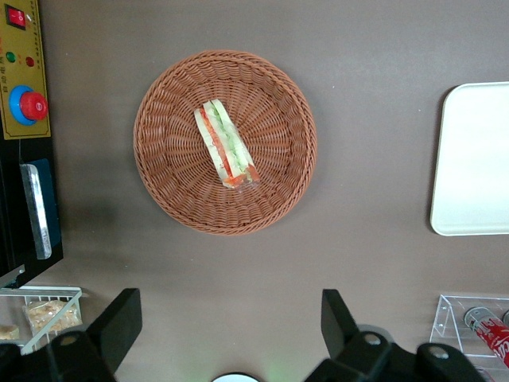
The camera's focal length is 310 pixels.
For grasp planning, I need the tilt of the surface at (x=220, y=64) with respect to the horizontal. 56 degrees.
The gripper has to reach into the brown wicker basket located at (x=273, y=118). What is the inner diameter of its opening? 27.5 cm.
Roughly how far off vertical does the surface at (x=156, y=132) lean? 35 degrees.
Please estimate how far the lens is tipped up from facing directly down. 16 degrees.
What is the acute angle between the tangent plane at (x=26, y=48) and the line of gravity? 3 degrees.
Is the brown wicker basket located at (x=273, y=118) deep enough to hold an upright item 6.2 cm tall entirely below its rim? No.
